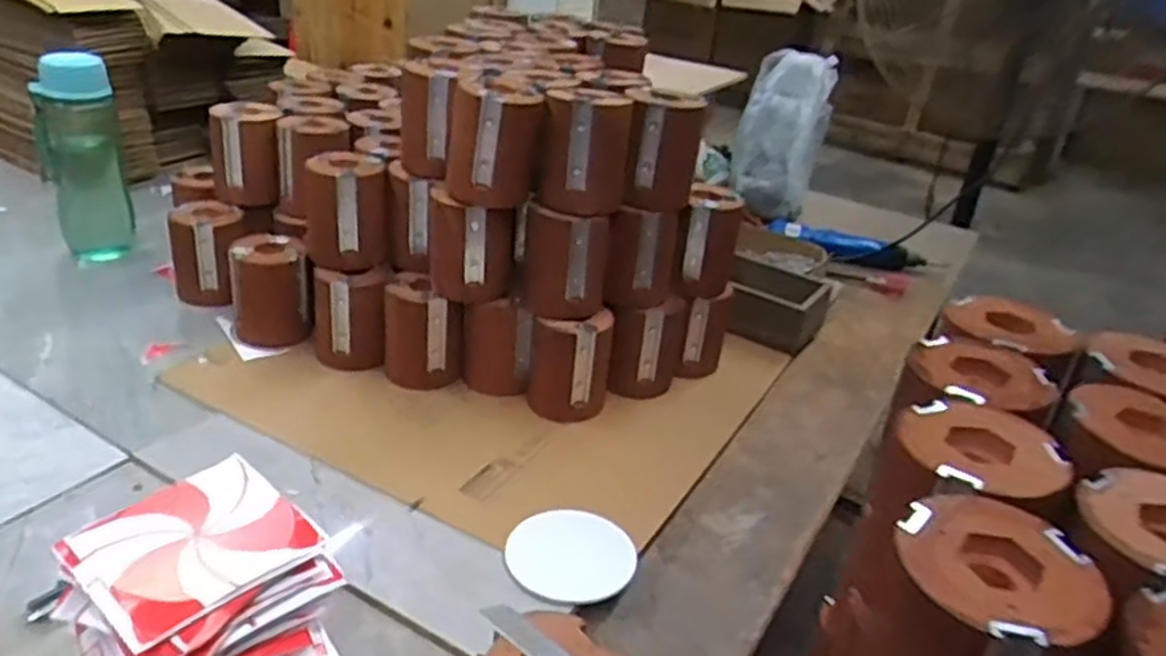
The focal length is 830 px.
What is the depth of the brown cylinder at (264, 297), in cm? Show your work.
Edges: (269, 233), (269, 348)
Physical span ≈ 12.2 cm
Apparent span = 348 − 233 = 115 px
Distance = focal length × physical span / apparent span = 830 × 12.2 / 115 = 88.1 cm
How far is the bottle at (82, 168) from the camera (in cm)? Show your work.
Edges: (64, 51), (99, 261)
Physical span ≈ 24.6 cm
Apparent span = √((99 − 64)² + (261 − 51)²) = 213 px
Distance = focal length × physical span / apparent span = 830 × 24.6 / 213 = 95.9 cm
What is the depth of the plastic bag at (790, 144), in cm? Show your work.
Edges: (809, 51), (757, 216)
Physical span ≈ 28.5 cm
Apparent span = √((809 − 757)² + (216 − 51)²) = 173 px
Distance = focal length × physical span / apparent span = 830 × 28.5 / 173 = 136.7 cm
